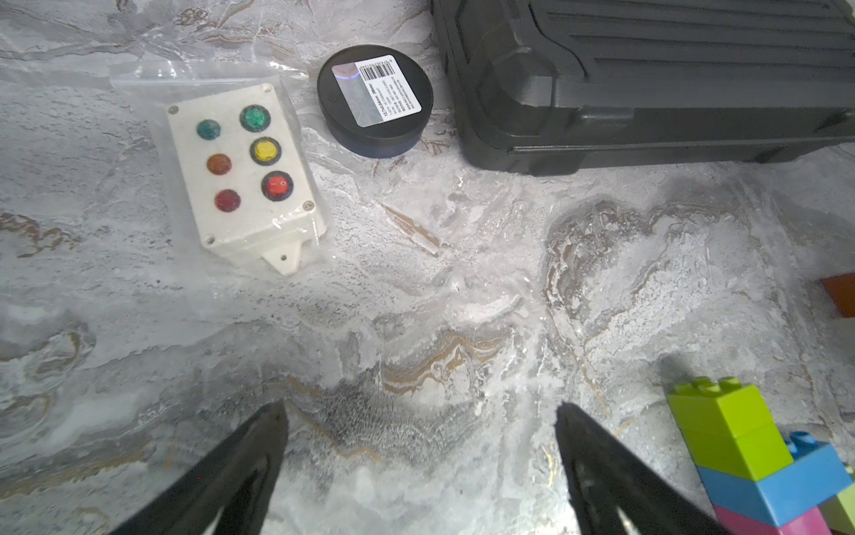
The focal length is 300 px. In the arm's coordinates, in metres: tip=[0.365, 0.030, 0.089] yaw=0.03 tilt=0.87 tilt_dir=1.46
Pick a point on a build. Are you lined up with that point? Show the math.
Build: at (750, 454)
Going straight down, the gripper lands at: (397, 405)
Offset right in the image ≈ 0.186 m
Offset up in the image ≈ -0.024 m
Image right, in the arm's axes = (cos(yaw), sin(yaw)) = (cos(0.03), sin(0.03)) = (1.000, 0.030)
Image up, in the arm's axes = (-sin(yaw), cos(yaw)) = (-0.030, 1.000)
Move = offset right × image right + offset up × image up = 0.186 × (1.000, 0.030) + (-0.024) × (-0.030, 1.000) = (0.187, -0.018) m
Goal = tip + move = (0.365, 0.030) + (0.187, -0.018) = (0.552, 0.012) m
Distance to move = √(0.187² + (-0.018)²) = 0.188 m
Lined up (within 0.02 m)? 0.188 ≥ 0.02, so no
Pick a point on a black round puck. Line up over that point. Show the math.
Black round puck: at (375, 100)
Going straight down, the gripper lands at: (397, 405)
Offset right in the image ≈ -0.022 m
Offset up in the image ≈ 0.184 m
Image right, in the arm's axes = (cos(yaw), sin(yaw)) = (cos(0.03), sin(0.03)) = (1.000, 0.030)
Image up, in the arm's axes = (-sin(yaw), cos(yaw)) = (-0.030, 1.000)
Move = offset right × image right + offset up × image up = -0.022 × (1.000, 0.030) + 0.184 × (-0.030, 1.000) = (-0.028, 0.183) m
Goal = tip + move = (0.365, 0.030) + (-0.028, 0.183) = (0.337, 0.213) m
Distance to move = √((-0.028)² + 0.183²) = 0.185 m
Lined up before the move (within 0.02 m)? 0.185 ≥ 0.02, so no
